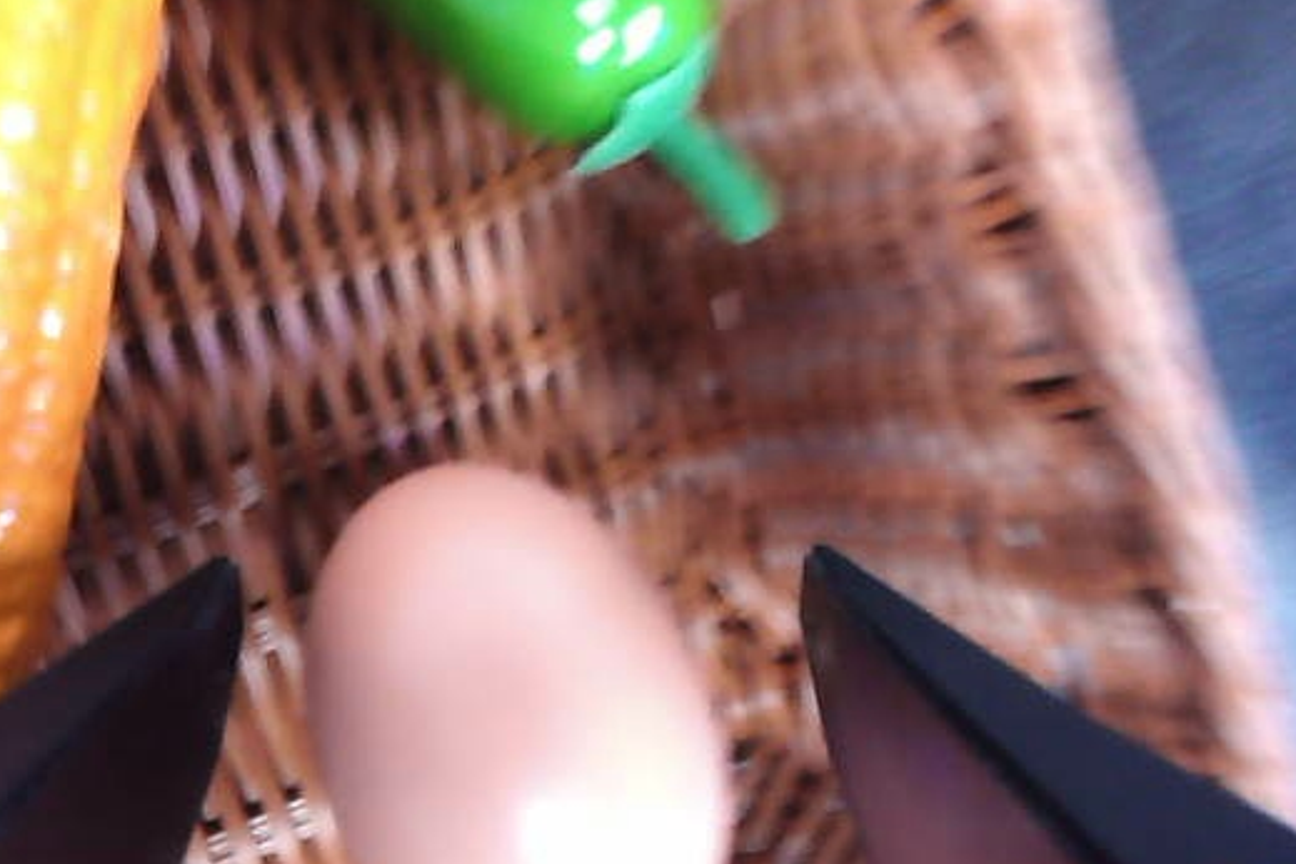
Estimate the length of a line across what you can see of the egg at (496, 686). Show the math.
True span ≈ 4.3 cm
Edges: (308, 686), (702, 686)
Span in pixels = 702 - 308 = 394 px
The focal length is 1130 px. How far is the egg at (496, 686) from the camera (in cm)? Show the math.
Depth = focal length · true span / span in pixels = 1130 · 4.3 / 394 = 12.3 cm
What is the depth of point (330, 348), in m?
0.149
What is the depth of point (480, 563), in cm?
12.1
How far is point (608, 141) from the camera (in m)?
0.130
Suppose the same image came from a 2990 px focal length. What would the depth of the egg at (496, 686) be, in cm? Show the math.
Depth = focal length · true span / span in pixels = 2990 · 4.3 / 394 = 32.6 cm
